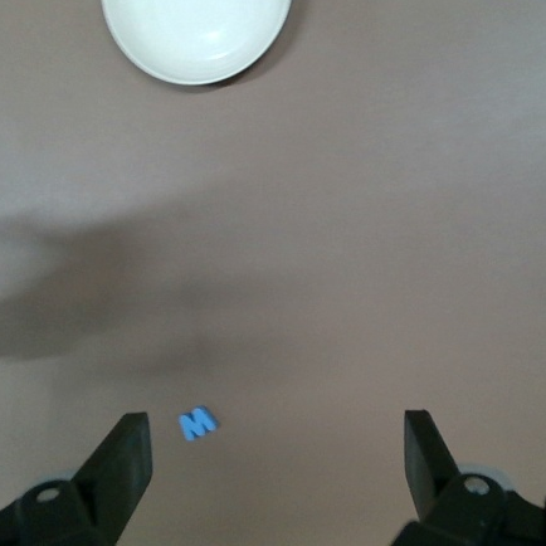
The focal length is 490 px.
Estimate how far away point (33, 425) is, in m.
0.594
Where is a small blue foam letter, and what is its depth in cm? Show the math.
Location: (196, 423)
Edges: (181, 430), (212, 415)
Apparent size = √((212 - 181)² + (430 - 415)²) = 34 px
Actual size ≈ 4.1 cm
Distance = focal length × actual size / apparent size = 490 × 4.1 / 34 = 59.1 cm
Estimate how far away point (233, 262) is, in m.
0.541
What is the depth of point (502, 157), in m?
0.493
